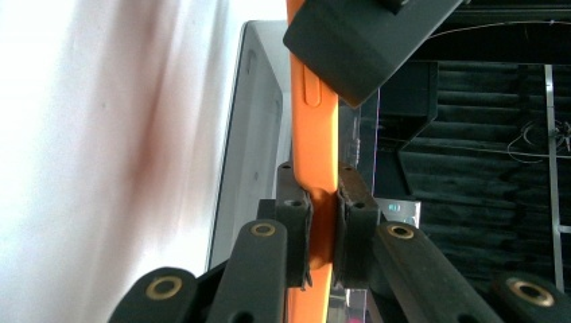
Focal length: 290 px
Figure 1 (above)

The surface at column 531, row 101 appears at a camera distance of 191.4 centimetres.
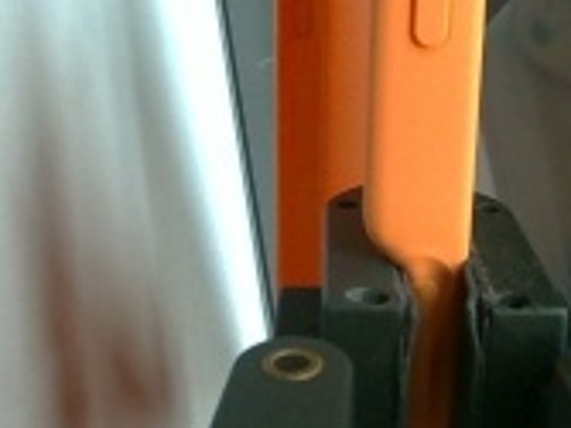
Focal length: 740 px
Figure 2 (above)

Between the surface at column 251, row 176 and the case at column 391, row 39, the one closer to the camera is the case at column 391, row 39.
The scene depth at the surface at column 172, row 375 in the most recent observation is 16.2 centimetres.
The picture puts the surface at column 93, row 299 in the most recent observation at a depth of 14.8 centimetres.
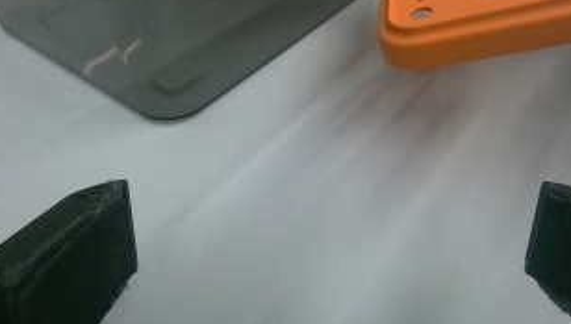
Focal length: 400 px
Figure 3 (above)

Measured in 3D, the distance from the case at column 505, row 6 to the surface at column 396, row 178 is 7.9 centimetres.
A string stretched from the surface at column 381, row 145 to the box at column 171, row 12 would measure 17.0 centimetres.
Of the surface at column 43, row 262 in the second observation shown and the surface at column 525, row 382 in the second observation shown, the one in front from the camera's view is the surface at column 525, row 382 in the second observation shown.
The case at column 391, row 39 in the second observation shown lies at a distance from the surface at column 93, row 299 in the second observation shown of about 9.3 centimetres.
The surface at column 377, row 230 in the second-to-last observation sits 8.3 centimetres from the camera.
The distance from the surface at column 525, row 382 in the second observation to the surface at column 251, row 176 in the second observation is 13.7 centimetres.
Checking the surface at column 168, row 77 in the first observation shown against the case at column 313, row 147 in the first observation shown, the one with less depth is the case at column 313, row 147 in the first observation shown.
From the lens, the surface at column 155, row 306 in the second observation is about 16.2 centimetres away.
